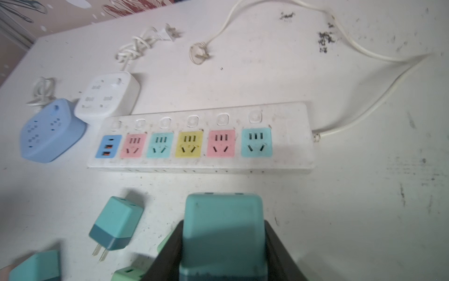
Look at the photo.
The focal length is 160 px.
Suppose the white power plug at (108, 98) got nudged directly toward the white power strip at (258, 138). Would it move to the left or right in the image?
Answer: right
Cutting a strip off one side of this photo to lose the white power strip but keep the white power plug, which side should I cut, left or right?
Answer: right
